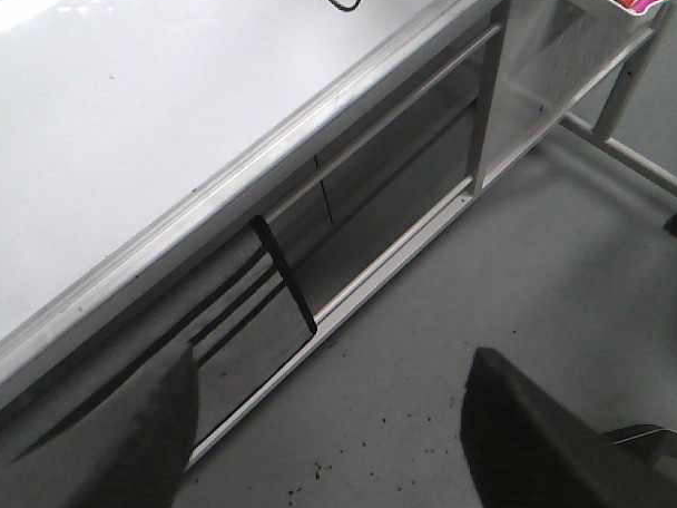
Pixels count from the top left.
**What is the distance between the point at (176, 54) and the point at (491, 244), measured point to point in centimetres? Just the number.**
97.5

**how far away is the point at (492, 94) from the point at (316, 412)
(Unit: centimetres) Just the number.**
70.2

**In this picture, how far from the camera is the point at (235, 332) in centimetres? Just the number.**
51.5

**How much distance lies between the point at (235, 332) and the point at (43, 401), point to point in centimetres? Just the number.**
16.8

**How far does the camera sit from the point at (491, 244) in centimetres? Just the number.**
117.1

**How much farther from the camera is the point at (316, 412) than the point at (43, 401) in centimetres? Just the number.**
66.9

